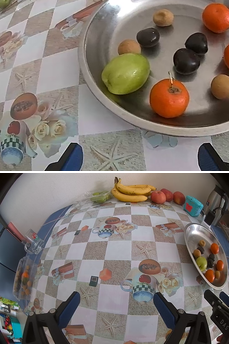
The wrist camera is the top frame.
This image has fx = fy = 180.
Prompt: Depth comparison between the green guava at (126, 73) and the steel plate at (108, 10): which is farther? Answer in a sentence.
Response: The farther one is the steel plate.

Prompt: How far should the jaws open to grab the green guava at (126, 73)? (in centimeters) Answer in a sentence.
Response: My estimate is 4.8 cm.

